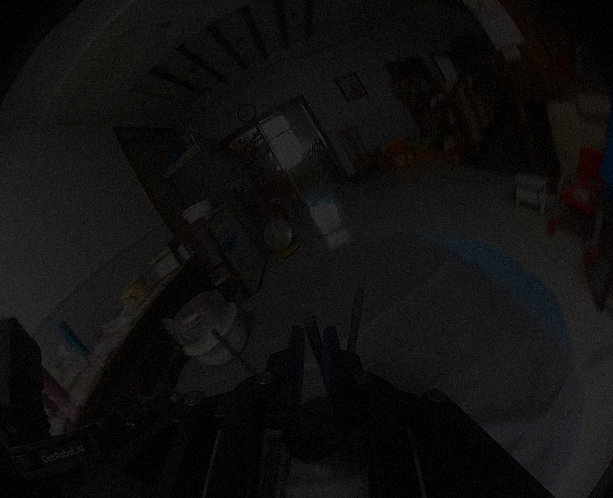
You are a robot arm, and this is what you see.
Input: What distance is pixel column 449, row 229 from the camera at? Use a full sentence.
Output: The camera is separated from pixel column 449, row 229 by 1.56 m.
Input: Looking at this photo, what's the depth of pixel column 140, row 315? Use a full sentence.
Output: The z-distance from the camera to pixel column 140, row 315 is 0.57 m.
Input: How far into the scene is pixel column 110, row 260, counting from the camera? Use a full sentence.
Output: From the lens, pixel column 110, row 260 is about 1.38 m away.
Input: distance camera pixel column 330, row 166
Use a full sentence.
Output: The camera is separated from pixel column 330, row 166 by 4.46 m.
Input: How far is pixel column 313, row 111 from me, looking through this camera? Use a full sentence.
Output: Pixel column 313, row 111 has a depth from the camera of 3.70 m.
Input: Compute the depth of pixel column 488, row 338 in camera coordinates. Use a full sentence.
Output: Seen from the camera, pixel column 488, row 338 lies at a depth of 0.26 m.
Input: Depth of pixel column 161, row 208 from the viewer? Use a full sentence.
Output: Relative to the camera, pixel column 161, row 208 sits at a depth of 2.23 m.
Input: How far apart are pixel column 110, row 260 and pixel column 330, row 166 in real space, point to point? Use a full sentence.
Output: Between pixel column 110, row 260 and pixel column 330, row 166, the distance is 4.20 m.
